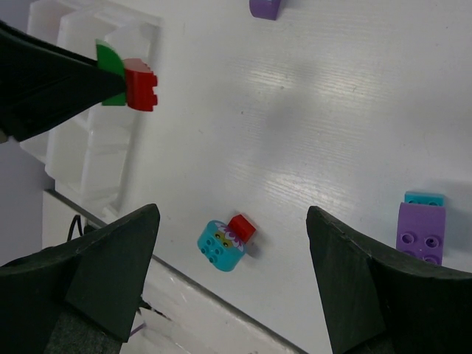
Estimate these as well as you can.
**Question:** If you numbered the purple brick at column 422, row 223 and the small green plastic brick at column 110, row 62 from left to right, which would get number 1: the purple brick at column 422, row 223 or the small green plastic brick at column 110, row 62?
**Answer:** The small green plastic brick.

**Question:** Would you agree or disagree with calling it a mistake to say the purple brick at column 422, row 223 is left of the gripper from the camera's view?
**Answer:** Agree.

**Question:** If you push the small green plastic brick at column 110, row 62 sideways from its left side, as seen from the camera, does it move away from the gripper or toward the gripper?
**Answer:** Toward the gripper.

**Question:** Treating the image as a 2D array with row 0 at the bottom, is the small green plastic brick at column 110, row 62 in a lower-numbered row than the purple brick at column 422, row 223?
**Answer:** No.

